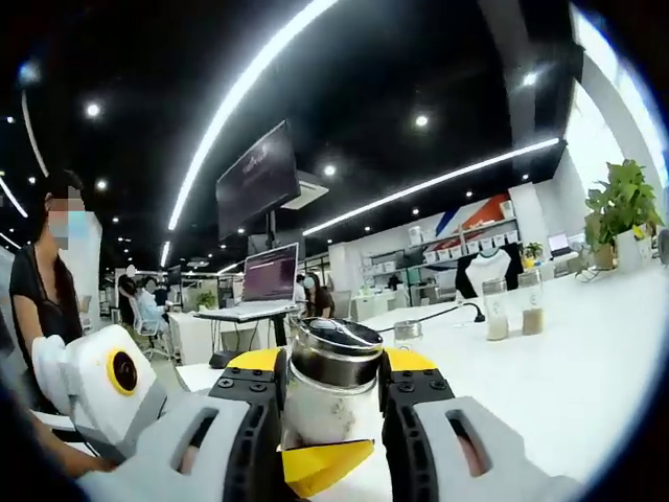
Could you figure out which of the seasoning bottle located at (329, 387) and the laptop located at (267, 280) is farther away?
The laptop
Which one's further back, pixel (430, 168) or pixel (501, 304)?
Pixel (430, 168)
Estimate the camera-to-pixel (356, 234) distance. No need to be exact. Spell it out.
Six hundred sixteen centimetres
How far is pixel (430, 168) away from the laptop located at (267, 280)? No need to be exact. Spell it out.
Three hundred ninety-five centimetres
